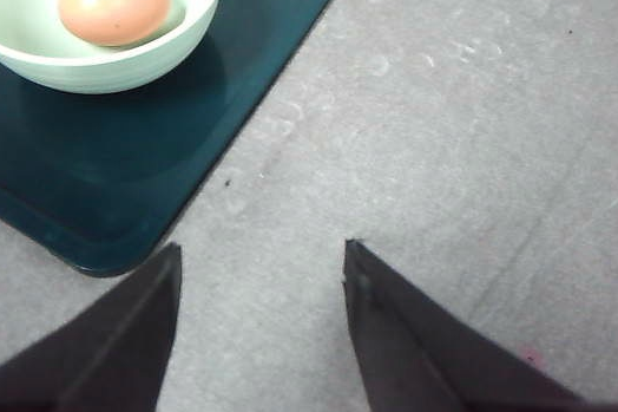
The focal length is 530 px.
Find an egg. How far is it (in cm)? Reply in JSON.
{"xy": [112, 5], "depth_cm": 27.4}
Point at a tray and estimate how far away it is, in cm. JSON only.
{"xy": [91, 174], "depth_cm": 26.9}
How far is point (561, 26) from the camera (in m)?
0.341
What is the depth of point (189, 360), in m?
0.229
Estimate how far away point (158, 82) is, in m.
0.302
